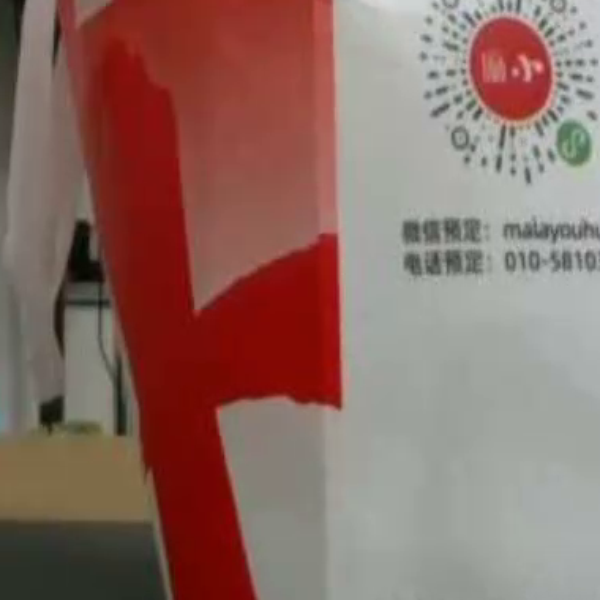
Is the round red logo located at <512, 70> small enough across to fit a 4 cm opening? yes
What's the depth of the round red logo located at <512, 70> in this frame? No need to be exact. 20 cm
